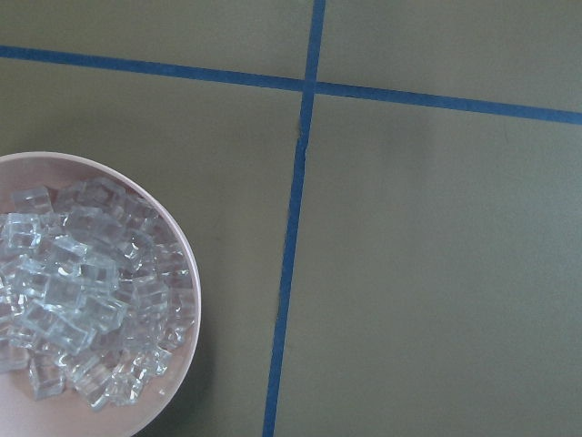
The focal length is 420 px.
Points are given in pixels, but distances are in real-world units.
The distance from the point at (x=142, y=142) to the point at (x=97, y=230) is nine centimetres.
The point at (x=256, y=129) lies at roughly thirty-six centimetres from the camera.
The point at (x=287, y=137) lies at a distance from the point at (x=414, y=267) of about sixteen centimetres.
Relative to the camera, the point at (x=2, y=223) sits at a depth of thirty-two centimetres.
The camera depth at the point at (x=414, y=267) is thirty-seven centimetres.
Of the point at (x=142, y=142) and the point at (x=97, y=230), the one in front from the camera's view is the point at (x=97, y=230).
